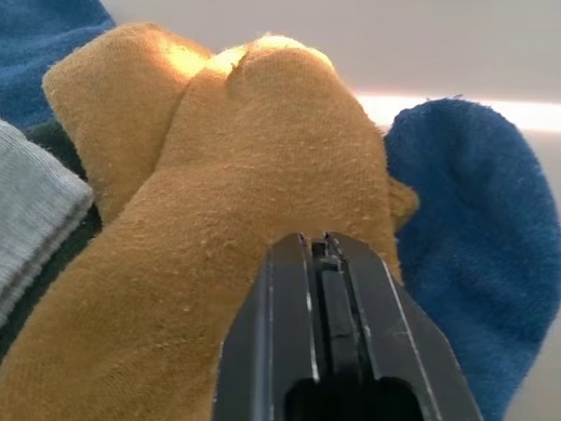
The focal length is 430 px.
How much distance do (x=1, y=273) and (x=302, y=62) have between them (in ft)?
0.351

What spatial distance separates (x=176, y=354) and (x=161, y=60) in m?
0.102

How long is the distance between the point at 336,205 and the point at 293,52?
0.062 m

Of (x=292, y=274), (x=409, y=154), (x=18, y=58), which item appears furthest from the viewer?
(x=18, y=58)

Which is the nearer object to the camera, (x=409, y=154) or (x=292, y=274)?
(x=292, y=274)

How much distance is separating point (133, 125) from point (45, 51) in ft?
0.368

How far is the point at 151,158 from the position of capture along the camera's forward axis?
0.130 m

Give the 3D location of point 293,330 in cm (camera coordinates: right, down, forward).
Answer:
(0.2, 1.8, 6.3)

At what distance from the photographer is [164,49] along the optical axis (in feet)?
0.500

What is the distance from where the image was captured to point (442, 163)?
0.125m

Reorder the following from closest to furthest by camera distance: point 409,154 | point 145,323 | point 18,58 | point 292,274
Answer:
point 292,274 < point 145,323 < point 409,154 < point 18,58

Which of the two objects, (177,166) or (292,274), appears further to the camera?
(177,166)

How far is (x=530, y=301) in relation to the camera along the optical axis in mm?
103

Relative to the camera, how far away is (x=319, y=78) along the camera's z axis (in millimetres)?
135

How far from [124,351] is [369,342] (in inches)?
2.33

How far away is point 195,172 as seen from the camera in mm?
118

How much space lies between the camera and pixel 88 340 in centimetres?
9.4

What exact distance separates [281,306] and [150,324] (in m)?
0.043

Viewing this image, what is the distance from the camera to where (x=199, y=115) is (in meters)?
0.134

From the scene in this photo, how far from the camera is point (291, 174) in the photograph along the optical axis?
0.364 ft

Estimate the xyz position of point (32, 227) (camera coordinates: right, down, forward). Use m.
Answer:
(-0.069, 0.005, 0.115)

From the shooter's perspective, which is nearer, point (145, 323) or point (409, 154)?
point (145, 323)

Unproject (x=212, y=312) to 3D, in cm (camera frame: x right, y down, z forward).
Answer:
(-1.6, 2.3, 9.7)
